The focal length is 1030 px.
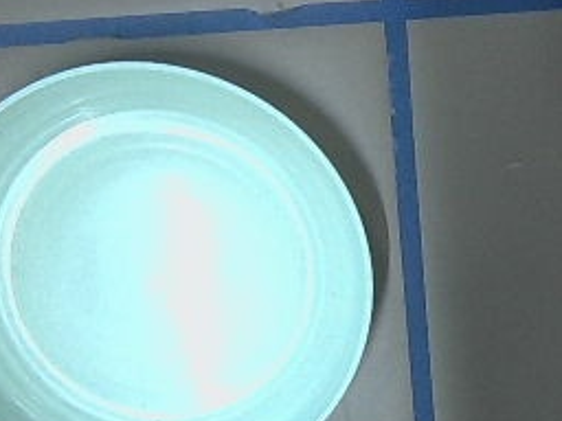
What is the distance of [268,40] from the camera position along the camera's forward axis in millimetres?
459

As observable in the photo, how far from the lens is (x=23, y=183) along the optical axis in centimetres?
48.0

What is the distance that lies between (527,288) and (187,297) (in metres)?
0.16

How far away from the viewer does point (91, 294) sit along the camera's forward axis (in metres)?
0.49

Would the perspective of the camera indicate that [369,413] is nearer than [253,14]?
No

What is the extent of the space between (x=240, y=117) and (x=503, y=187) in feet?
0.40

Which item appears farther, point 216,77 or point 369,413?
point 369,413

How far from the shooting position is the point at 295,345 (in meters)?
0.48

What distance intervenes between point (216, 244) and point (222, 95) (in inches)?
2.77

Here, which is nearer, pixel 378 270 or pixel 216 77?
pixel 216 77

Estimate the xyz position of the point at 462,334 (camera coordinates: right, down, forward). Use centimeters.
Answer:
(8.4, 5.8, 47.6)

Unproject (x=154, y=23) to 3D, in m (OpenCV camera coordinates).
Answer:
(-0.053, -0.081, 0.464)

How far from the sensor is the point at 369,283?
454 millimetres

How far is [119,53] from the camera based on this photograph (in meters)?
0.47

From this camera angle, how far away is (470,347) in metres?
0.48

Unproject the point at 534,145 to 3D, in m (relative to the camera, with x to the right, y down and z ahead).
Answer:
(0.113, -0.030, 0.453)

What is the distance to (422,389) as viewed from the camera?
0.48m

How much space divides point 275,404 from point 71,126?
155mm

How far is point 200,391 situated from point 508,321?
148mm

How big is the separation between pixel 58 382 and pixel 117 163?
0.354ft

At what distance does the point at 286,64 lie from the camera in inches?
18.12
